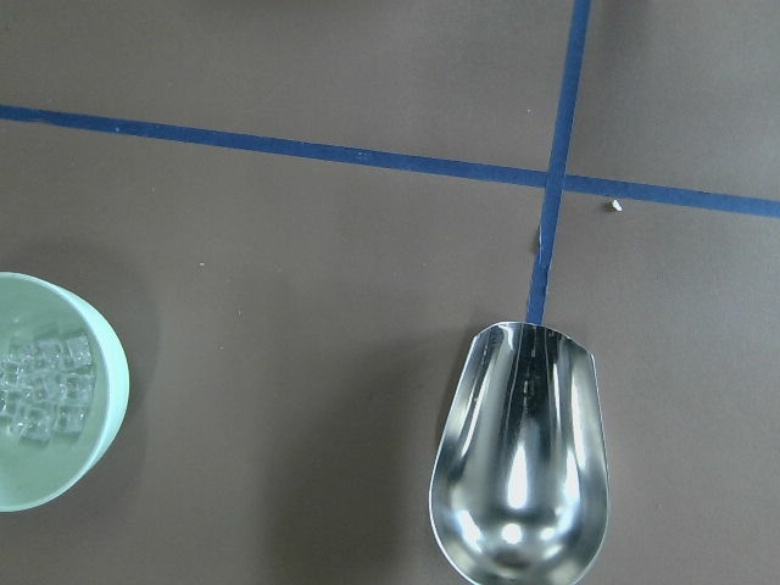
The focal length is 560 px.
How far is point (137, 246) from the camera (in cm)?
37.2
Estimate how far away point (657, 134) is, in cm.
34.2
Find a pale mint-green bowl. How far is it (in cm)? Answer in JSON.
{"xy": [37, 472], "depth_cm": 34.8}
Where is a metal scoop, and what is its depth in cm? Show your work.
Pixel: (518, 499)
Edges: (438, 453), (605, 453)
Size in the image = 605 − 438 = 167 px
Real size ≈ 9.5 cm
Depth = focal length × real size / size in the image = 560 × 9.5 / 167 = 31.9 cm
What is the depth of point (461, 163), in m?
0.353
